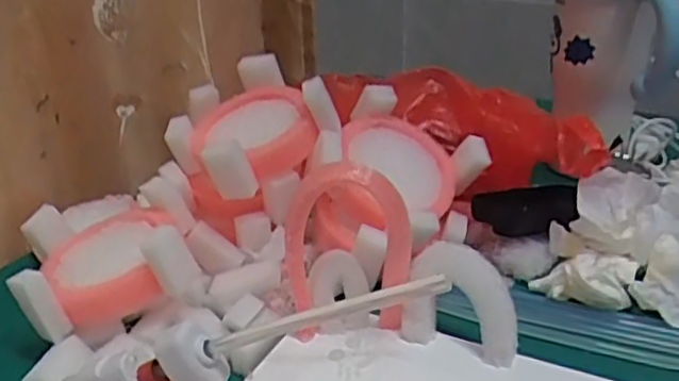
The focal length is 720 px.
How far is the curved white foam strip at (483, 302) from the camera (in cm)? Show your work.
Edges: (432, 243), (508, 366)
Real span ≈ 9.5 cm
Apparent span = √((508 - 432)² + (366 - 243)²) = 145 px
Distance = focal length · real span / apparent span = 720 · 9.5 / 145 = 47.2 cm
